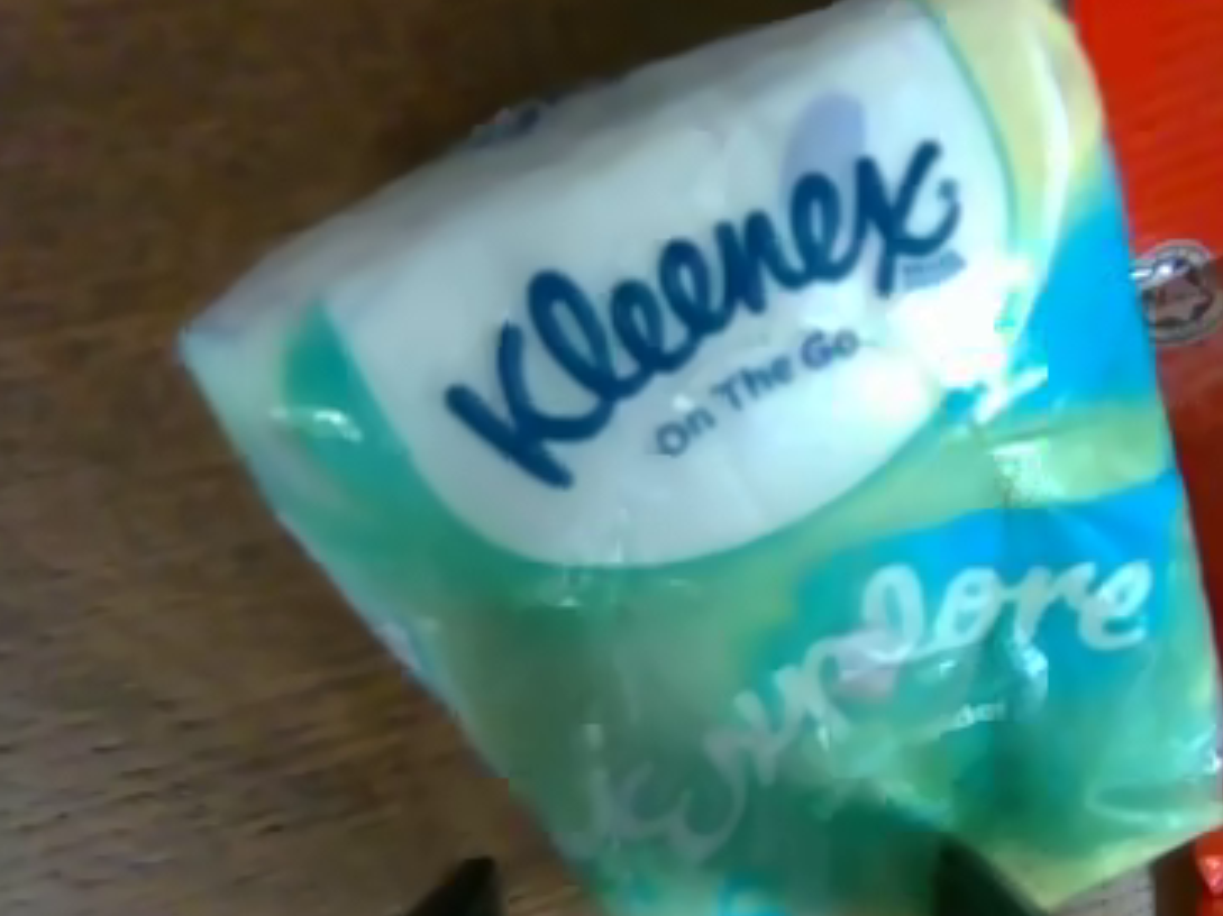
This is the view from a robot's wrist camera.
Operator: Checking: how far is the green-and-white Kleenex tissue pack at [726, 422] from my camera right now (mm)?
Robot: 65 millimetres
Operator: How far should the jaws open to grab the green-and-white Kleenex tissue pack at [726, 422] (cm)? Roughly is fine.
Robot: 5 centimetres
